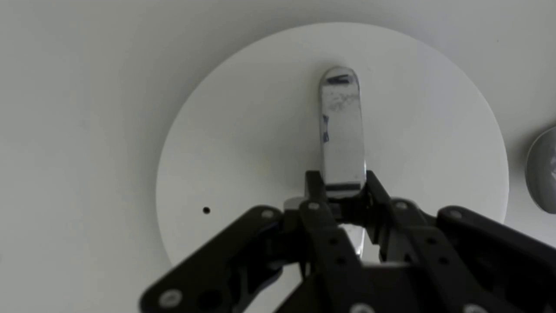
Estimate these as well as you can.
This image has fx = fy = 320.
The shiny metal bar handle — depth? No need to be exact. 7 inches.
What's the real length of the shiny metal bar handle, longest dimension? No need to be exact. 3 inches.
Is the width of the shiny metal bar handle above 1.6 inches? No.
